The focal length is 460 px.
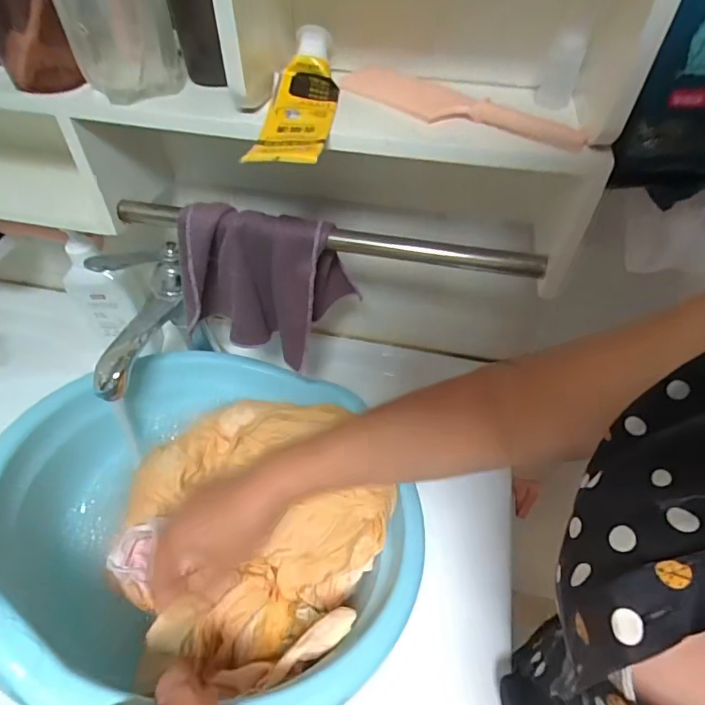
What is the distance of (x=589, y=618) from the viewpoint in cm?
20.1

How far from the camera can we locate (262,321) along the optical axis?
45.4 cm

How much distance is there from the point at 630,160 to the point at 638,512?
22.0 centimetres

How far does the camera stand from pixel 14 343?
2.178 ft

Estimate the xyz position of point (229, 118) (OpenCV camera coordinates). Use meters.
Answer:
(-0.086, -0.164, 0.325)

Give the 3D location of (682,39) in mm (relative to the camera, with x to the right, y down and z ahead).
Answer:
(182, -173, 256)

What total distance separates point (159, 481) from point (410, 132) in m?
0.414

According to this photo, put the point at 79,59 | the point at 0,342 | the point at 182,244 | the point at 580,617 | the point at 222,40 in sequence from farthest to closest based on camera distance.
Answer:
1. the point at 0,342
2. the point at 182,244
3. the point at 79,59
4. the point at 222,40
5. the point at 580,617

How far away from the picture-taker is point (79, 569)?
1.681ft

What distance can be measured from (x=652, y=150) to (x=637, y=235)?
0.115 metres

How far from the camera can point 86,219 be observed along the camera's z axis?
42.4 centimetres

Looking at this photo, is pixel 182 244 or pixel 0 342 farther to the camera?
pixel 0 342

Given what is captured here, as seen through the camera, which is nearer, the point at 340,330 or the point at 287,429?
the point at 287,429

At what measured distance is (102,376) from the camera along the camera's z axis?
0.463 meters

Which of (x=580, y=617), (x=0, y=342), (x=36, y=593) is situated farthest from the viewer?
(x=0, y=342)

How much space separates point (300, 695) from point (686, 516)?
0.908ft

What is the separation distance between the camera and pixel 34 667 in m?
0.291

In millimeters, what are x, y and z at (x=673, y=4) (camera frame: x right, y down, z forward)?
(157, -170, 226)

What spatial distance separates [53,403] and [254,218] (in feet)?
0.913

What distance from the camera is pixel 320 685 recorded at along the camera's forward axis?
331mm

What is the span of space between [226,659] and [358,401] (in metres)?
0.293

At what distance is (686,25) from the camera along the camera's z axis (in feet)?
0.827

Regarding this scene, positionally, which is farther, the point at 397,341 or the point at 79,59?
the point at 397,341
